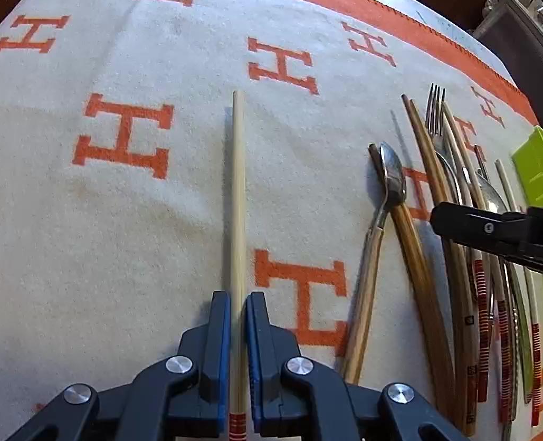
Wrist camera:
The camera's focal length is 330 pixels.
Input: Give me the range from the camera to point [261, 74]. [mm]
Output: Somewhere near 185mm.
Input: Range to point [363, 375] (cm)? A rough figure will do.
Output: I'd estimate 14cm.
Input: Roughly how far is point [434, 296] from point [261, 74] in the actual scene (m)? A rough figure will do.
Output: roughly 0.16m
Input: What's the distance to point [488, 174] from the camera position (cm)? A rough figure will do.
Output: Point [488, 174] sits about 24cm away.
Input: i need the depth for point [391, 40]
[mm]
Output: Somewhere near 268mm.
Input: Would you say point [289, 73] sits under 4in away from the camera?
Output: No.
